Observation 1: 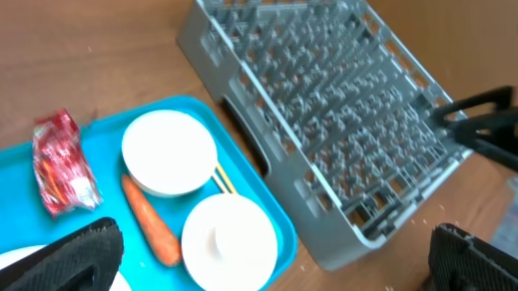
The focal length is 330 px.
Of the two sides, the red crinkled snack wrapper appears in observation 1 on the left.
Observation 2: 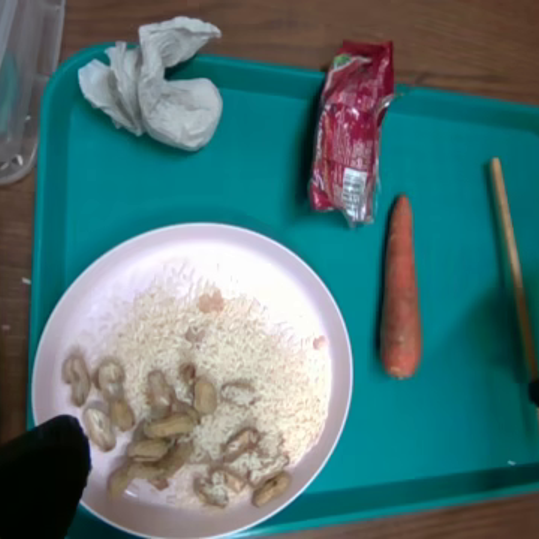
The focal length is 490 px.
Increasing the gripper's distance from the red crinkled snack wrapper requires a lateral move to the left.
